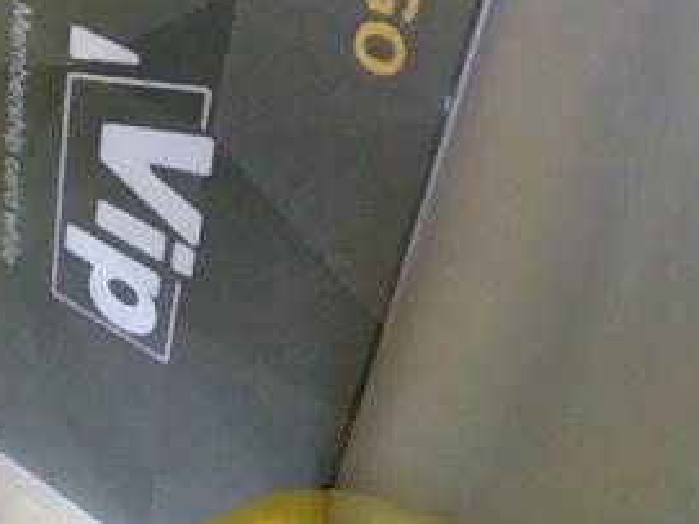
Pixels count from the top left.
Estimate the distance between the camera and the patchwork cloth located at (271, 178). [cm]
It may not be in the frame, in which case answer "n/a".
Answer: n/a
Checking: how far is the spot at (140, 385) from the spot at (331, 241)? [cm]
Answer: approximately 3.0 cm
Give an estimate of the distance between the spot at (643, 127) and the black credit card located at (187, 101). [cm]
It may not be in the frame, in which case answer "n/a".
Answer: approximately 3.6 cm
